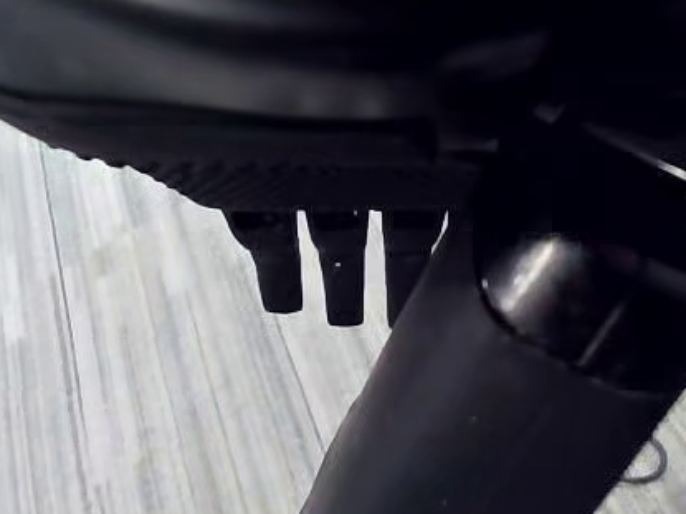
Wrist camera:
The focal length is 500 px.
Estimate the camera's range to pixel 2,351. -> The depth is 903 mm.
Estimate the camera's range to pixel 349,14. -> The depth is 44 mm.
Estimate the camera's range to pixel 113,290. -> The depth is 877 mm.
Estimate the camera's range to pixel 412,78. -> The depth is 50 mm.
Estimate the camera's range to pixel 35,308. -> The depth is 921 mm.
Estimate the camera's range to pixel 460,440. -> The depth is 67 mm.
